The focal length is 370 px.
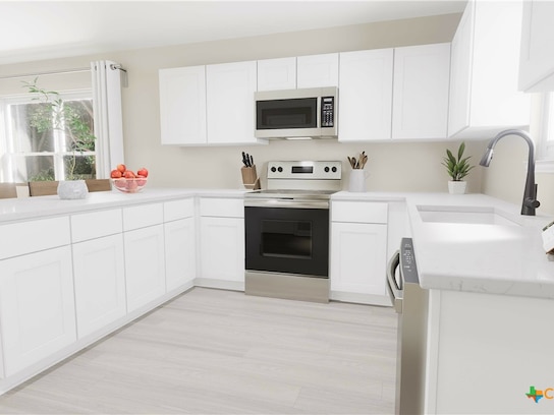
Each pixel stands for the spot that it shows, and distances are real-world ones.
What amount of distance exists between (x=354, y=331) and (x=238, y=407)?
1068 mm

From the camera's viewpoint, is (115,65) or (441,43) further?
(115,65)

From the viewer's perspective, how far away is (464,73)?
218cm

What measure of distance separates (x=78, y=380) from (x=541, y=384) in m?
2.05

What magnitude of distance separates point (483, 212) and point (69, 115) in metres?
3.05

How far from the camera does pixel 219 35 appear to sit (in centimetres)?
365

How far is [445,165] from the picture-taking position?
3.16 metres

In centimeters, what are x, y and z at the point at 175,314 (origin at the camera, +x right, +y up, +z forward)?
(-76, -81, 281)

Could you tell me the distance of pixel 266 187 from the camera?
3712mm

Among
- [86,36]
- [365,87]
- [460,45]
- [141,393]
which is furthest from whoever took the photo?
[86,36]

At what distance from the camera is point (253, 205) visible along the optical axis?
3146 mm

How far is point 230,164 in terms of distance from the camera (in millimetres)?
3857

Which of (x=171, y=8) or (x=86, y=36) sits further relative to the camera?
(x=86, y=36)

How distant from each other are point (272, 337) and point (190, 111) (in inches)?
89.0

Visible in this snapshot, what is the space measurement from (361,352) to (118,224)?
1732mm

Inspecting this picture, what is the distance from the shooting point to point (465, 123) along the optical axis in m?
2.10

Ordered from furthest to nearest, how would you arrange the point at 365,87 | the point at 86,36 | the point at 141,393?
the point at 86,36
the point at 365,87
the point at 141,393

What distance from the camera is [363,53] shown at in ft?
9.93

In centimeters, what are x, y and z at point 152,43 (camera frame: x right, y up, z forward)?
(-131, 173, 393)

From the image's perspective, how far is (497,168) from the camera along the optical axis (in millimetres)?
2641

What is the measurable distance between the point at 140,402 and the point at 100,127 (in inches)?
128

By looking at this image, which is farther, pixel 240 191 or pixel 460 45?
pixel 240 191

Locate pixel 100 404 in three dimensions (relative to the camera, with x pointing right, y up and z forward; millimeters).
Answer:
(-819, -915, 1739)
